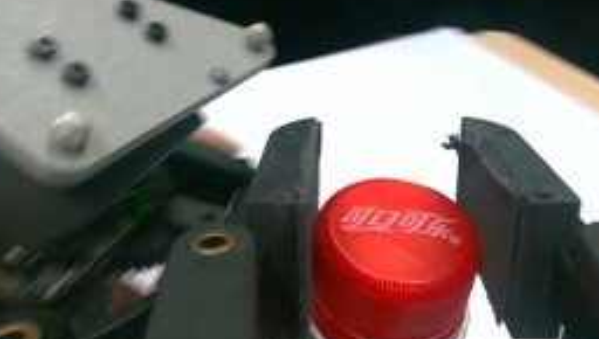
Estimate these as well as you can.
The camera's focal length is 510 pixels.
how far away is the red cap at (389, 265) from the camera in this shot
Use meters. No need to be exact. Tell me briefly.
Roughly 0.10m.
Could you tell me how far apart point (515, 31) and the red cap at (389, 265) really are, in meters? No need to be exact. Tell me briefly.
About 1.62m.
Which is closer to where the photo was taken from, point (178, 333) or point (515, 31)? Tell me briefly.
That would be point (178, 333).
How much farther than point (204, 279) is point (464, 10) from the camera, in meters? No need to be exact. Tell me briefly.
Looks like 1.37m.
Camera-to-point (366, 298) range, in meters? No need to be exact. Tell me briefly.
Close to 0.10m.
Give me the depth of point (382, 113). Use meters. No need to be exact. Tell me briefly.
Maybe 0.47m.
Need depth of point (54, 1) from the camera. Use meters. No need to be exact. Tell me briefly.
Depth: 0.08m.
